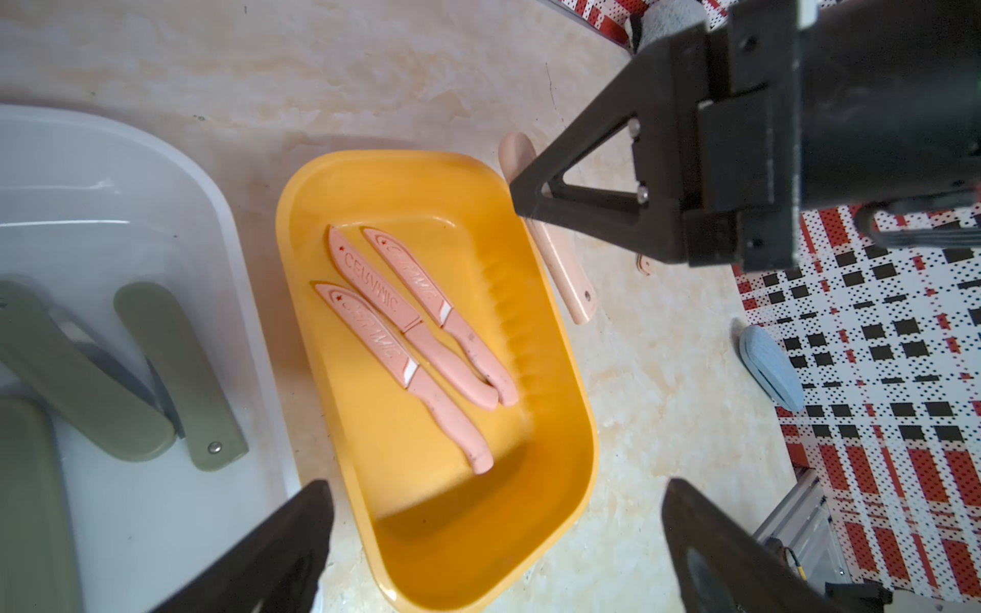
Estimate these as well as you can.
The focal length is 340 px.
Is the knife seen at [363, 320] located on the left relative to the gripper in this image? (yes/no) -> Yes.
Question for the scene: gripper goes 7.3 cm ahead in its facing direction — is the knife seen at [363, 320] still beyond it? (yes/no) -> Yes.
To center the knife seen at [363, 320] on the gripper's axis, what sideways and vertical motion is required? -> 9.2 cm to the left; 3.0 cm down.
